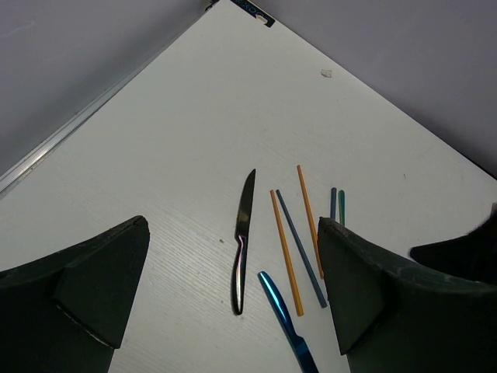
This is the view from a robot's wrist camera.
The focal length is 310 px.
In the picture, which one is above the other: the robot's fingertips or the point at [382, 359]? The robot's fingertips.
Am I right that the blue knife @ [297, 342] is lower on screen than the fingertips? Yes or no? Yes.
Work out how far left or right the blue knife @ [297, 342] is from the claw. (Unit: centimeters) 7.9 cm to the right.
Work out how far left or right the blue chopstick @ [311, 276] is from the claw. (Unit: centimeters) 10.6 cm to the right.
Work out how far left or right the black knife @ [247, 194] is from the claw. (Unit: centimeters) 1.1 cm to the right.
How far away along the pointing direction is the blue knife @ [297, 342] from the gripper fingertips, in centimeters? 1.7 cm.
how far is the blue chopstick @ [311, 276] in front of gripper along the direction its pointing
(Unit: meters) 0.103 m.
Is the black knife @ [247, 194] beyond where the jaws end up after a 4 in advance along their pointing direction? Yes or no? Yes.
